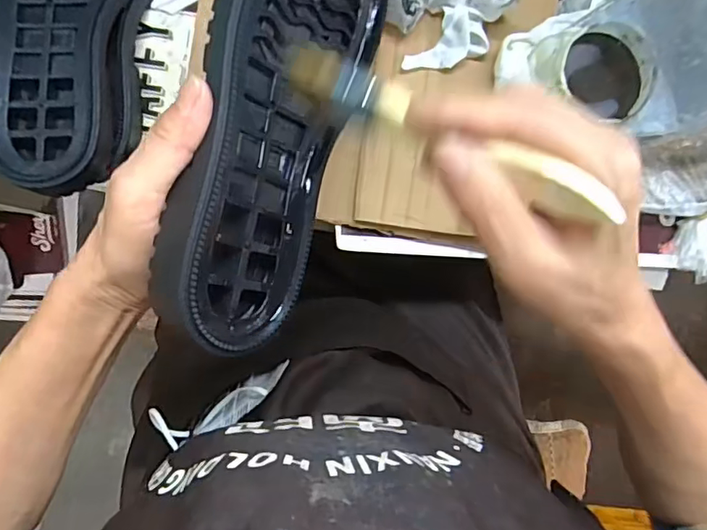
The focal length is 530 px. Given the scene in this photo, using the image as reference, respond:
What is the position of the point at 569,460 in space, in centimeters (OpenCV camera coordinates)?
(25.5, 23.0, 59.8)

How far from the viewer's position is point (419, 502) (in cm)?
20.0

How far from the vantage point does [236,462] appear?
0.733 feet

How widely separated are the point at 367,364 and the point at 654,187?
0.26 meters

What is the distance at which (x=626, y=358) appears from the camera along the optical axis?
0.754 ft

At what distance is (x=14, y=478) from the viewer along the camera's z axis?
27.8 centimetres

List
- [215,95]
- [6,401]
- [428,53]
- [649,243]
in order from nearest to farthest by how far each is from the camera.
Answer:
[215,95] < [6,401] < [428,53] < [649,243]

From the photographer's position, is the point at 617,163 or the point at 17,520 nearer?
the point at 617,163

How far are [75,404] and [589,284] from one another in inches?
10.41

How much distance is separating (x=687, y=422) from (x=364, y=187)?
248 millimetres

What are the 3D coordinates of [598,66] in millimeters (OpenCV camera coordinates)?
(187, -149, 396)

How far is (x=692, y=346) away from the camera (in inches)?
50.89

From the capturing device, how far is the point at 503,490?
240mm

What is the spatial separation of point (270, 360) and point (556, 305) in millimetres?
234

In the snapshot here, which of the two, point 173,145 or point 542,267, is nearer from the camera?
point 542,267

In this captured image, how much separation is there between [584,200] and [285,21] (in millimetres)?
175

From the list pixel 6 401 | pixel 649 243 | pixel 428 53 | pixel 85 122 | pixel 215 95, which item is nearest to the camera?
pixel 215 95

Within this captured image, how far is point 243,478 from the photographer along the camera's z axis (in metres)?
0.21

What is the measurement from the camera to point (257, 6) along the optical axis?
252 mm

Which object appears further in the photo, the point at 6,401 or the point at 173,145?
the point at 6,401

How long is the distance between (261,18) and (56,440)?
0.24 m

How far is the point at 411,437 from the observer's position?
27.1cm

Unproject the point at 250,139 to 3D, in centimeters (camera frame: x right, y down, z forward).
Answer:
(-4.8, -6.0, 26.0)
